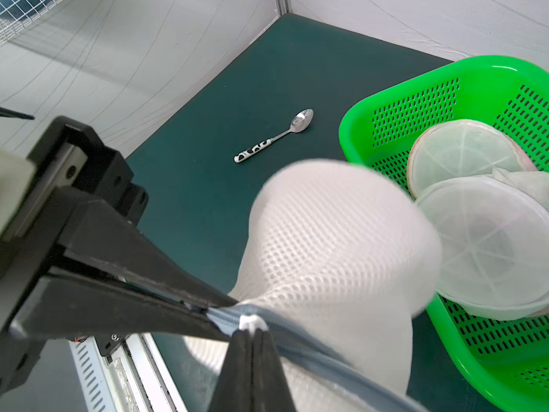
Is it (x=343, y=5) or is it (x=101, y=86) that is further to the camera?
(x=343, y=5)

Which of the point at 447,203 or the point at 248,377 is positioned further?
the point at 447,203

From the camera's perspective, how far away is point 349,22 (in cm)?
65.4

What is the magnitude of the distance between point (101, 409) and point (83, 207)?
0.45 meters

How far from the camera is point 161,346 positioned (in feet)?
1.35

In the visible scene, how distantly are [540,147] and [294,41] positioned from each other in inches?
21.27

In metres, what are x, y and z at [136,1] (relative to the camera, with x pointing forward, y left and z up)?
(0.496, 0.281, 0.387)

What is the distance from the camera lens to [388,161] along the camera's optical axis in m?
0.46

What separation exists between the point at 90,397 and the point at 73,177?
0.45 meters

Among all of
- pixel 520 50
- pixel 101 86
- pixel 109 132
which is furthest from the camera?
pixel 109 132

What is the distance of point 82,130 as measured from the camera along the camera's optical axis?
4.36 inches

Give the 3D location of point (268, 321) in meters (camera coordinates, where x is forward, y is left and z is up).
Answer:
(0.105, 0.003, -0.042)

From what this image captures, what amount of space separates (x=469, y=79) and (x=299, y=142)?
0.27 metres

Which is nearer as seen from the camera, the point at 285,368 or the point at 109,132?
the point at 285,368

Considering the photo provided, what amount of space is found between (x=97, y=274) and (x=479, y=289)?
0.40 meters

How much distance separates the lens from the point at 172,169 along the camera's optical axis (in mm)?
576

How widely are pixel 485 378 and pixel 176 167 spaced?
0.56 meters

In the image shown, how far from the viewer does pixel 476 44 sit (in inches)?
20.41

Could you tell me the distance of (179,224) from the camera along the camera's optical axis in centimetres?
50.5

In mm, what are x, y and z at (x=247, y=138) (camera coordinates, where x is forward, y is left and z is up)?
(570, 61, 139)

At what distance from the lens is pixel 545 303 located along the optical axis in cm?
31.4

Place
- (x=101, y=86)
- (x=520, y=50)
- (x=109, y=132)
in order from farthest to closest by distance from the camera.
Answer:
(x=109, y=132), (x=101, y=86), (x=520, y=50)

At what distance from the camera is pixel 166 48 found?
583mm
